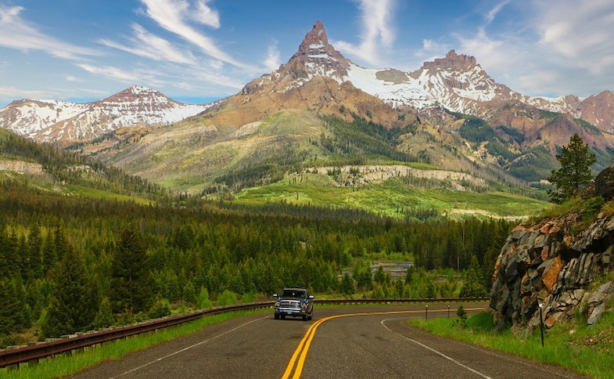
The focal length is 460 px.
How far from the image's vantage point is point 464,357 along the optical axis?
17.4 meters

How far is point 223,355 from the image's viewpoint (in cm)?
1733

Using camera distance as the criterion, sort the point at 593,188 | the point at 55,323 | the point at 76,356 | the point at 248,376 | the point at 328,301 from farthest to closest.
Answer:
the point at 328,301
the point at 55,323
the point at 593,188
the point at 76,356
the point at 248,376

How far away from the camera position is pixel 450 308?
65.1 m

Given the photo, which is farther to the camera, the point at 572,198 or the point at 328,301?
the point at 328,301

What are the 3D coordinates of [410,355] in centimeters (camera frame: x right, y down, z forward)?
(392, 631, 1741)

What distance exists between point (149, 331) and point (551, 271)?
21.7 m

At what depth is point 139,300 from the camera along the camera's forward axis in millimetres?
58125

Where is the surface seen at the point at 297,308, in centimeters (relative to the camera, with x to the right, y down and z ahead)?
(-77, 984, 3781)

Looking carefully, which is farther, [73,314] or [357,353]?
[73,314]

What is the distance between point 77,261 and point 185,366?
5271cm

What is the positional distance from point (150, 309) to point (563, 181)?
53.4 metres

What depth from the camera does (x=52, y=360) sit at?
1594 cm

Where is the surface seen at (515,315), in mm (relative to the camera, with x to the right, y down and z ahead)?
(11967, 7221, 26359)

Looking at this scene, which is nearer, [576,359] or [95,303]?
[576,359]

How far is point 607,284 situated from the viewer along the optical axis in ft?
62.5

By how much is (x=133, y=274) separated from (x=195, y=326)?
1264 inches

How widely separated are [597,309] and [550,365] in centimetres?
455

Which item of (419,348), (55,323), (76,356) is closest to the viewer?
(76,356)

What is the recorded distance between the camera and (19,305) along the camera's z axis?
78.6m

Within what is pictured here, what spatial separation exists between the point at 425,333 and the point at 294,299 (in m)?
12.2

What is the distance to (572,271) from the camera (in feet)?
73.0

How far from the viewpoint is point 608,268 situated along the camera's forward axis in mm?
20109
